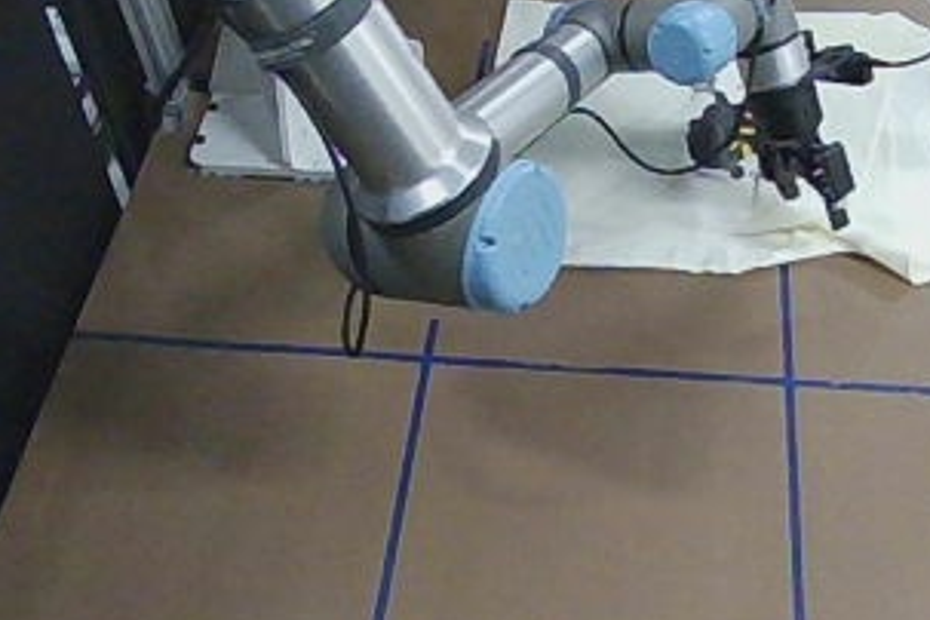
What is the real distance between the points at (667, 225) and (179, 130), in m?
0.639
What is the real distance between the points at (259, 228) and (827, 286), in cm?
67.9
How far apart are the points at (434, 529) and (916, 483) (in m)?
0.494
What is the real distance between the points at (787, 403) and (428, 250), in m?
0.528
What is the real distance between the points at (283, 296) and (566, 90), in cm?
42.3
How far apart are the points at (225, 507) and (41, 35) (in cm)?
56.0
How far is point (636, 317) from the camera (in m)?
1.288
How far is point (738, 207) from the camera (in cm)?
138.0
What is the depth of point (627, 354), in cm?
125.8
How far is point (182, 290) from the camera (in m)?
1.305
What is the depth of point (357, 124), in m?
0.759
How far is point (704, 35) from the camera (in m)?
1.071
